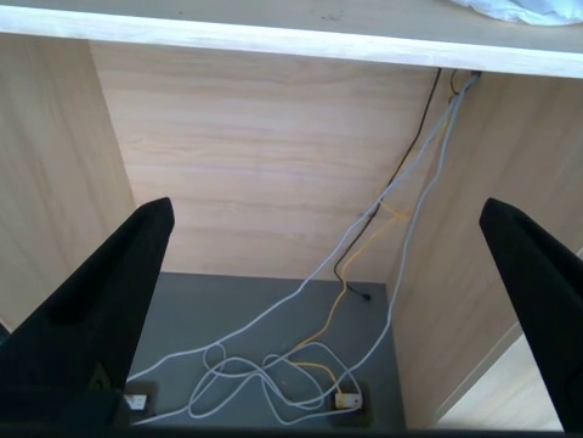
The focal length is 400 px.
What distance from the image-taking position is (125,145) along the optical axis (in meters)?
0.945

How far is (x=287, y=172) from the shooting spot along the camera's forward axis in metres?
0.987

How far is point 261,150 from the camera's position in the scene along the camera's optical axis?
0.946 metres

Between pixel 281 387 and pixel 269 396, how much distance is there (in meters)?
0.038

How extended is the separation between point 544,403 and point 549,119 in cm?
53.1

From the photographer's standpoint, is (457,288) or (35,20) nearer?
(35,20)

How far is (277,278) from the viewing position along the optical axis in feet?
4.187

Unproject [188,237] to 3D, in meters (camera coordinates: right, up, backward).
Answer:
(-0.292, -0.056, -1.163)

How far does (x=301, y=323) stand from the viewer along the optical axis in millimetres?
1181

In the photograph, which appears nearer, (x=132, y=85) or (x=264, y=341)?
(x=132, y=85)

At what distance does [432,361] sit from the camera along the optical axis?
884 millimetres

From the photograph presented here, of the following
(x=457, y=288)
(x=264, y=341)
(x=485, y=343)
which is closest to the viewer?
(x=485, y=343)

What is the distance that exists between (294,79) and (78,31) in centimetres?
59.4

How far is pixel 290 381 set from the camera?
42.24 inches

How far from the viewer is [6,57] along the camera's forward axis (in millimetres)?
585

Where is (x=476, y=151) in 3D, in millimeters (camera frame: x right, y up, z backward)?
(348, 125, -749)

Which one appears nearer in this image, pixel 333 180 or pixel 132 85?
pixel 132 85

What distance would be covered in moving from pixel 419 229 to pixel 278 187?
36.8cm

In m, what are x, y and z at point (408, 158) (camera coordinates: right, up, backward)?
(0.274, 0.138, -0.935)

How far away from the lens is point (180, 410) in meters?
1.020

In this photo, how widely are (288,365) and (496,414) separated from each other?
20.49 inches

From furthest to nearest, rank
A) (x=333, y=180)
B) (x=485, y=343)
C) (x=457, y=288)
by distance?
(x=333, y=180) > (x=457, y=288) > (x=485, y=343)

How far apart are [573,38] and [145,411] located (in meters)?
1.110
